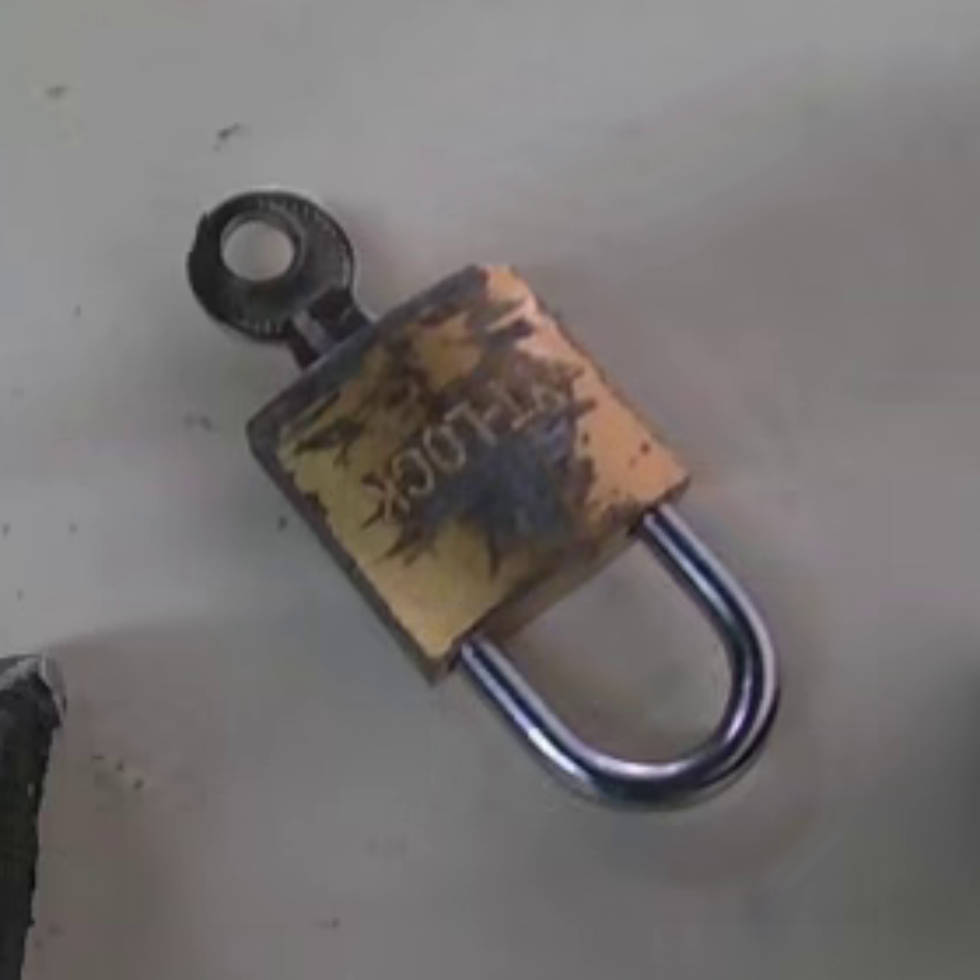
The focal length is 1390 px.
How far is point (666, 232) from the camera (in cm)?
11.3
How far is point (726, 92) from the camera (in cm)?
11.6
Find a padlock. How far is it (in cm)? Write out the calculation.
Location: (467, 460)
Endpoints: (260, 191), (720, 786)
Size in pixels = sqrt((720 - 260)^2 + (786 - 191)^2) = 752 px
Actual size: about 5.7 cm
Depth = focal length * actual size / size in pixels = 1390 * 5.7 / 752 = 10.5 cm
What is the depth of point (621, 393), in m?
0.11
